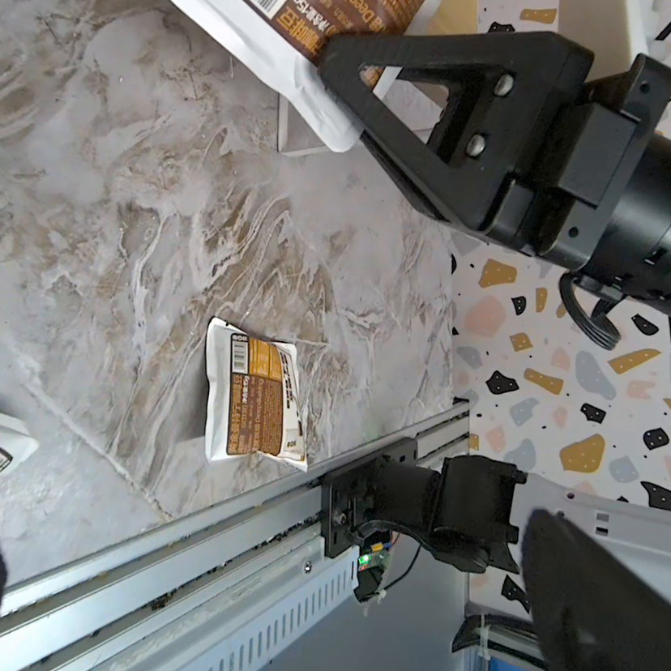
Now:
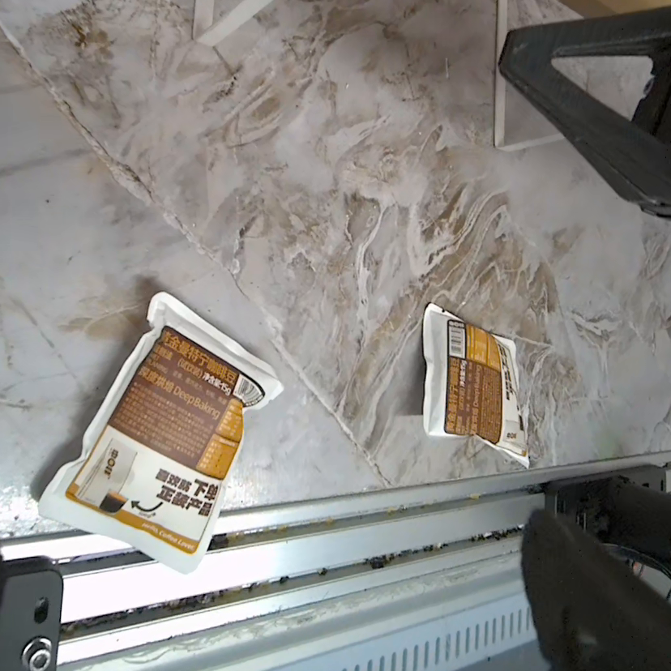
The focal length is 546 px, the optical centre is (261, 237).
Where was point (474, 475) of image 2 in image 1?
[257, 485]
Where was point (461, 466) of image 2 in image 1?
[244, 479]
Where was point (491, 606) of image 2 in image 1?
[274, 608]
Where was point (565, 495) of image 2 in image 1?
[338, 483]
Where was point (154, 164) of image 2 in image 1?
out of view
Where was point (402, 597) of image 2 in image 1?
[184, 633]
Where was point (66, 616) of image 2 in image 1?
out of view
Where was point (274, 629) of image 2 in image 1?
out of view
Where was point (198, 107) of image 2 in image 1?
out of view
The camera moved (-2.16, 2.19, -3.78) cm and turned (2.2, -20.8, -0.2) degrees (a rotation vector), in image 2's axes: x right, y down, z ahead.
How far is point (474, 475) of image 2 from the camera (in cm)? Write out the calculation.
In image 1: (257, 485)
Lens distortion: small, but non-square pixels can throw off triangulation
Estimated depth ≈ 43.6 cm
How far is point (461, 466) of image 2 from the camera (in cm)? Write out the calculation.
In image 1: (244, 479)
Lens distortion: small, but non-square pixels can throw off triangulation
Estimated depth ≈ 43.0 cm
